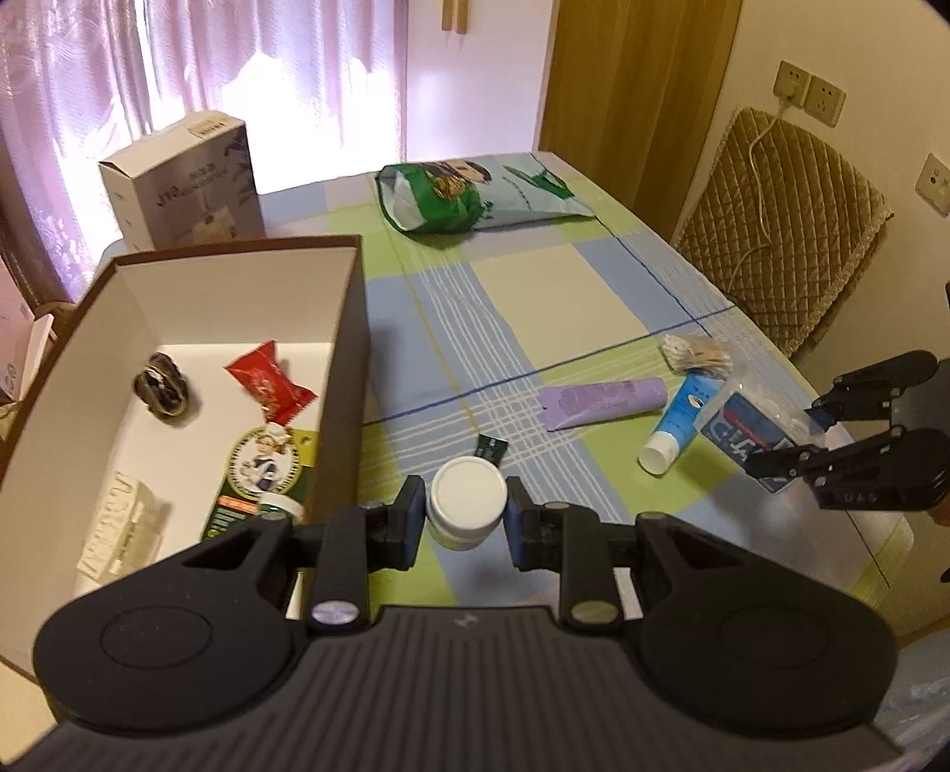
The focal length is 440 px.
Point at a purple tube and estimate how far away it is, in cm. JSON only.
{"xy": [602, 401], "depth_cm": 35.8}
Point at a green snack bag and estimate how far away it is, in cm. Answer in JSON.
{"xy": [475, 199], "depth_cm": 49.9}
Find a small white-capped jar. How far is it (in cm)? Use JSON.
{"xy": [468, 502], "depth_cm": 12.9}
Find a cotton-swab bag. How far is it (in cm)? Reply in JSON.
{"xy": [697, 354], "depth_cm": 39.9}
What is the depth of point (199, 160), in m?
0.32
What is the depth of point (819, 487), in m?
0.17
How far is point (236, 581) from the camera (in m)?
0.06
